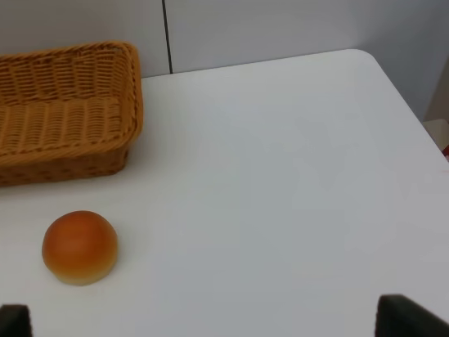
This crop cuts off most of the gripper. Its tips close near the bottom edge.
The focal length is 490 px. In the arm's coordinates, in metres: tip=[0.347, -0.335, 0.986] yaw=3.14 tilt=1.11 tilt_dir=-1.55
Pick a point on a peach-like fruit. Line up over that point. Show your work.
Peach-like fruit: at (79, 246)
Where the gripper would land: below the picture
Offset right in the picture: about -0.105 m
Offset up in the picture: about 0.192 m
Picture right, in the arm's axes = (cos(yaw), sin(yaw)) = (cos(3.14), sin(3.14)) = (-1.000, 0.002)
Picture up, in the arm's axes = (-sin(yaw), cos(yaw)) = (-0.002, -1.000)
Move = offset right * picture right + offset up * picture up = -0.105 * (-1.000, 0.002) + 0.192 * (-0.002, -1.000) = (0.105, -0.192) m
Goal = tip + move = (0.347, -0.335) + (0.105, -0.192) = (0.452, -0.527) m
Length of the move = sqrt(0.105^2 + (-0.192)^2) = 0.219 m
Lined up to begin with (within 0.02 m)? 0.219 >= 0.02, so no
